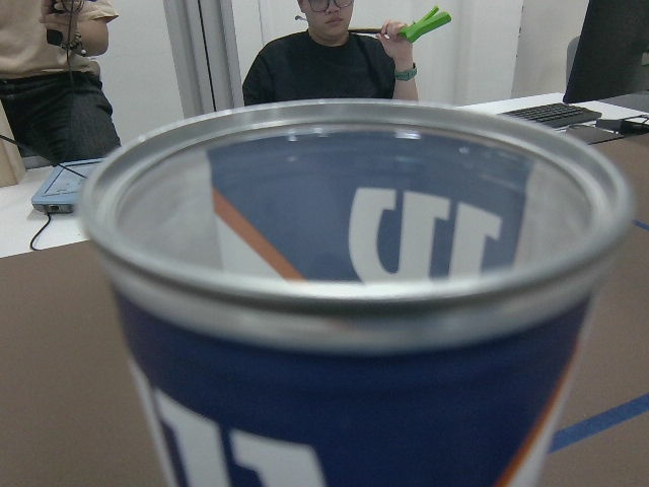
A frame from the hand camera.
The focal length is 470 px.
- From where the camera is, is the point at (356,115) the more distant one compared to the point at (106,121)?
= No
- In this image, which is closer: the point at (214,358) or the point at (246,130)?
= point at (214,358)
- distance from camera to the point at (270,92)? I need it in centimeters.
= 149.5
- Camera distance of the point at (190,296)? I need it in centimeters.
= 10.8
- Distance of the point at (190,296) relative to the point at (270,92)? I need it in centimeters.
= 148.0
